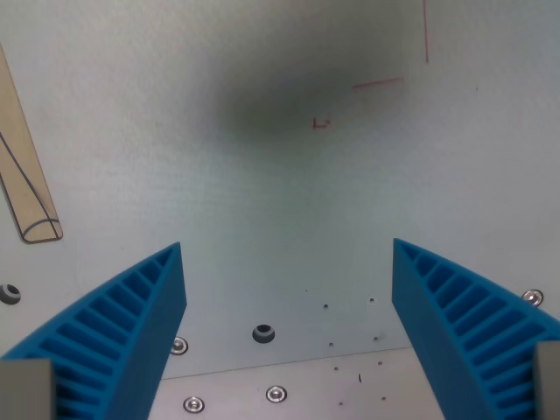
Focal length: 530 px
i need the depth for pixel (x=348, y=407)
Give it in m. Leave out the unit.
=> 0.361
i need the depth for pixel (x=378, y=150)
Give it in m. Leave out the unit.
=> 0.292
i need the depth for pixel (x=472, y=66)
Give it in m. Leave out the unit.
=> 0.273
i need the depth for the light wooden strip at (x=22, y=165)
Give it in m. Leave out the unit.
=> 0.290
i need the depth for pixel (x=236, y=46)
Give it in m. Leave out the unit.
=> 0.266
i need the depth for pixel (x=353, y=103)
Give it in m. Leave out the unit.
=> 0.280
